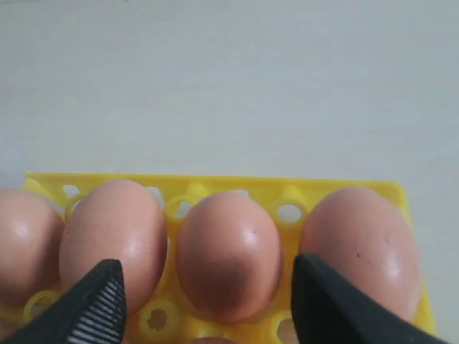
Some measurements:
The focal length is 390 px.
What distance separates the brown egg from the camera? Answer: 13.3 cm
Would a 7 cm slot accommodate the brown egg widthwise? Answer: Yes
